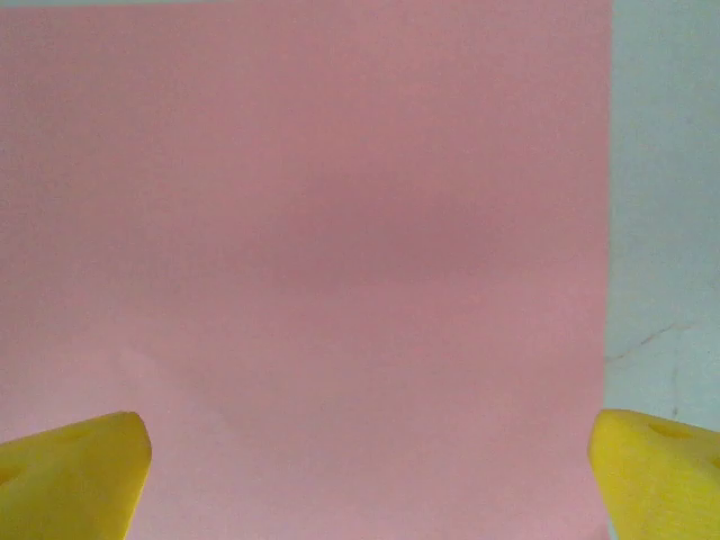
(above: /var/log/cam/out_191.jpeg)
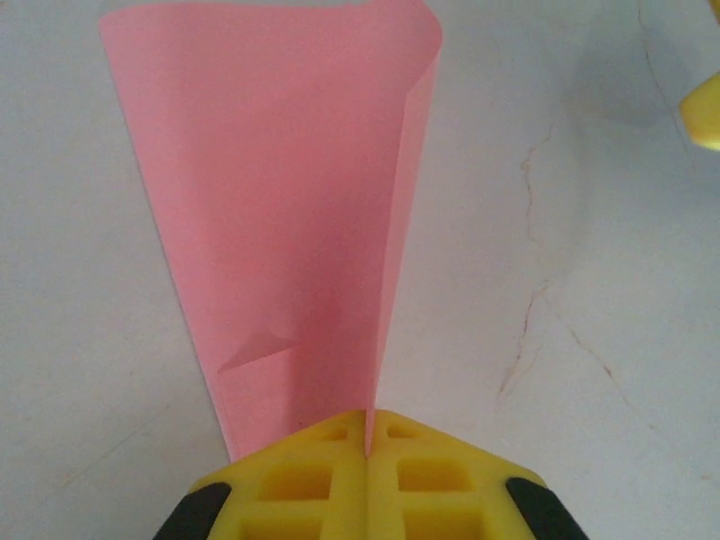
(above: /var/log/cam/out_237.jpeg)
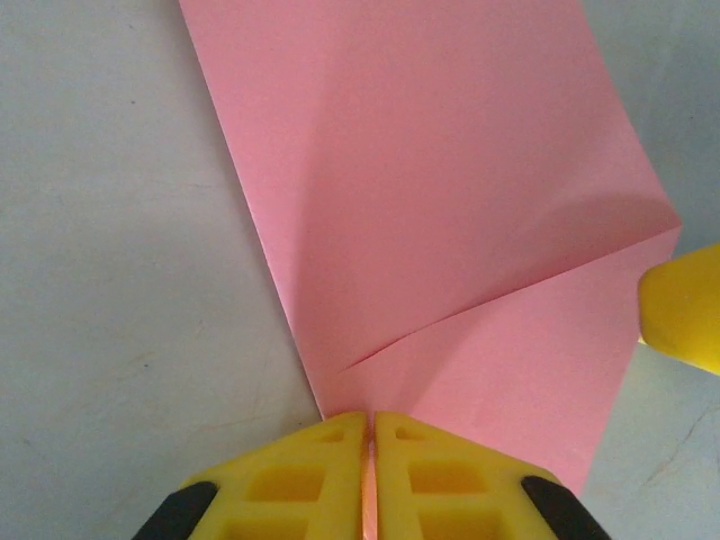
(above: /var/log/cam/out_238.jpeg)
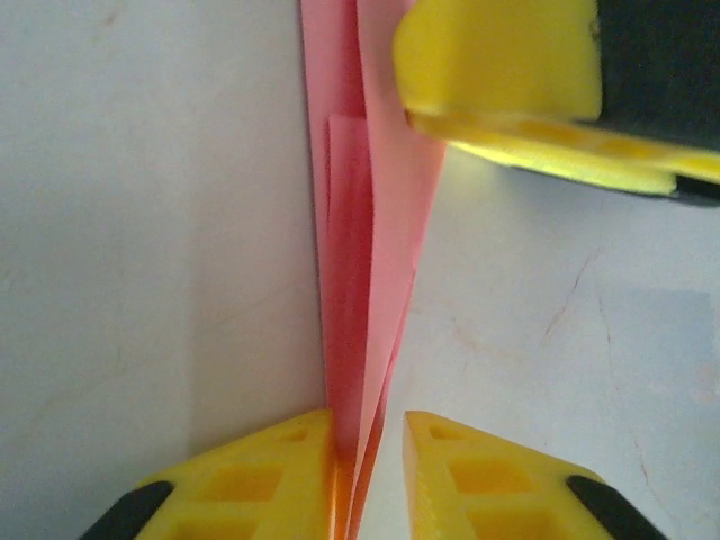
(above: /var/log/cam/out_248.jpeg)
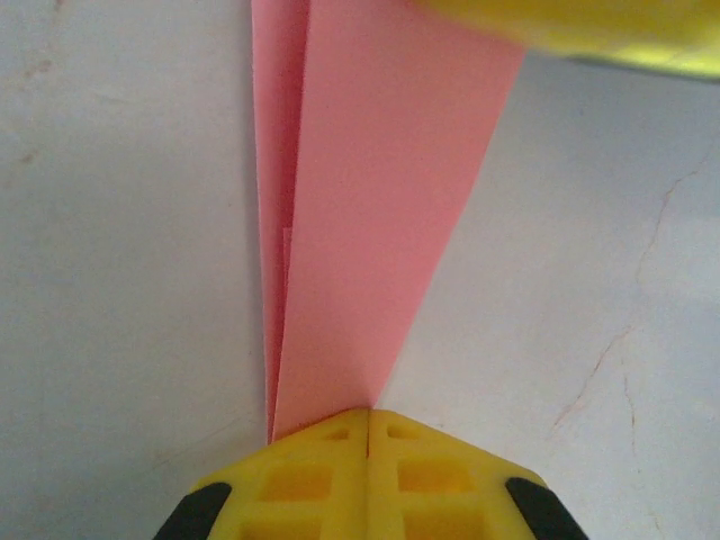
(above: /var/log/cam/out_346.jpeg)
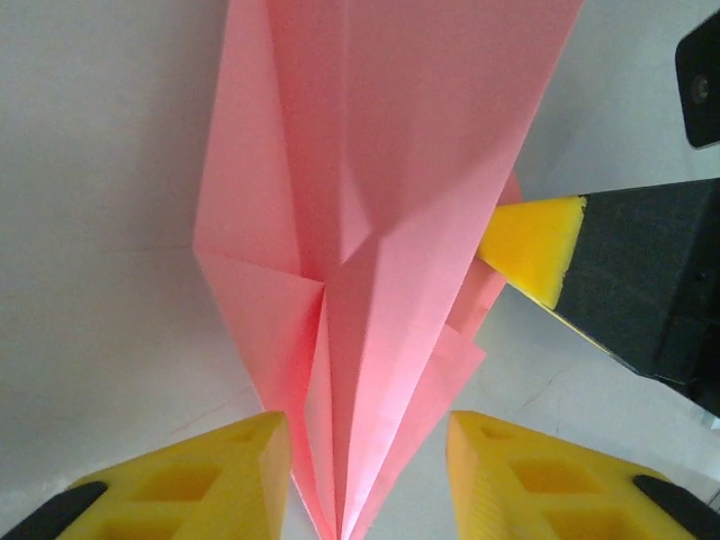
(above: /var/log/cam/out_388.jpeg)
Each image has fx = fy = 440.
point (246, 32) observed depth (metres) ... 0.108
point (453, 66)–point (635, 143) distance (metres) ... 0.214
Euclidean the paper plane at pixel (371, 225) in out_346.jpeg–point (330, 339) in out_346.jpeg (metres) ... 0.023
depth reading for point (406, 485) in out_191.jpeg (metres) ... 0.155
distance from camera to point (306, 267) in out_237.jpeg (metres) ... 0.119
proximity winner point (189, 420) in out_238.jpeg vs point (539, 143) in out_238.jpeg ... point (189, 420) in out_238.jpeg
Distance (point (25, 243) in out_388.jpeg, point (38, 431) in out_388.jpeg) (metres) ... 0.041
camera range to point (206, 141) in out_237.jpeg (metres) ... 0.119
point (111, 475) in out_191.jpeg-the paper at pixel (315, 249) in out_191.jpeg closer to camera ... point (111, 475) in out_191.jpeg
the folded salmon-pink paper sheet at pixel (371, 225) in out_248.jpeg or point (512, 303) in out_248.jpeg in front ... folded salmon-pink paper sheet at pixel (371, 225) in out_248.jpeg
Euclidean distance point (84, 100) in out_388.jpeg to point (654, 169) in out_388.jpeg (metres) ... 0.301
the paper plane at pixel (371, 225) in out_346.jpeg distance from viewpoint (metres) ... 0.084
